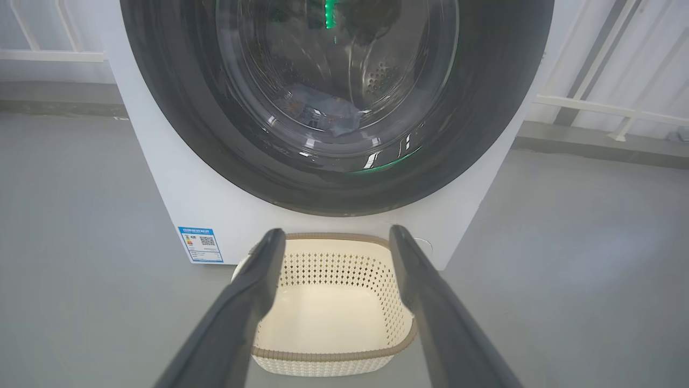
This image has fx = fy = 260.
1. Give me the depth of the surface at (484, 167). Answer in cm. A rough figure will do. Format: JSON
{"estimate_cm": 45}
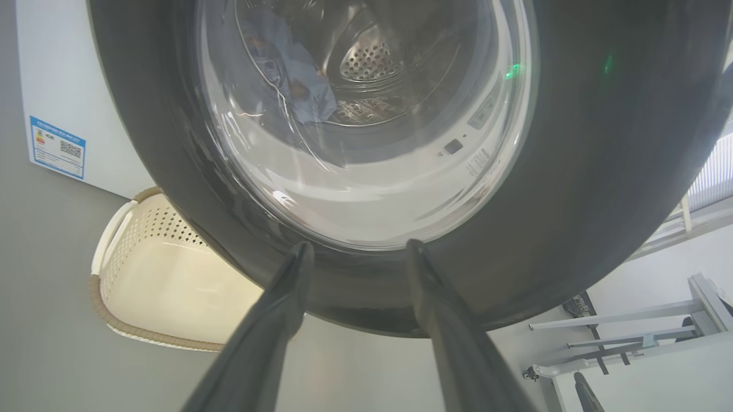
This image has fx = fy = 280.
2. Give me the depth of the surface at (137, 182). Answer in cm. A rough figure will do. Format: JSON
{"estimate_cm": 44}
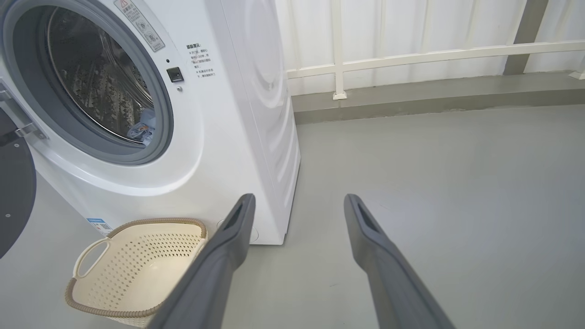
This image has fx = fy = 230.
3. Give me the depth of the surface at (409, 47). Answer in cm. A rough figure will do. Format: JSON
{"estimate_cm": 102}
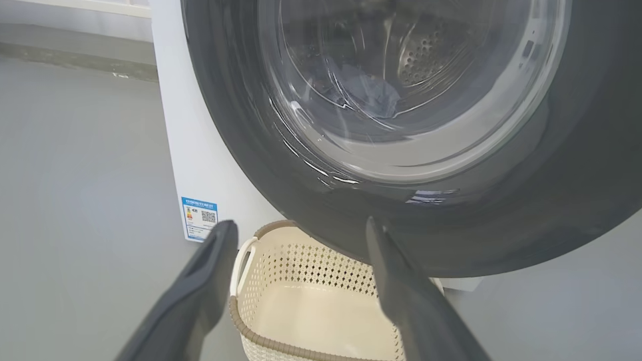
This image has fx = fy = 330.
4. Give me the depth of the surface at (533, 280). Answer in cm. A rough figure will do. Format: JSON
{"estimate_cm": 71}
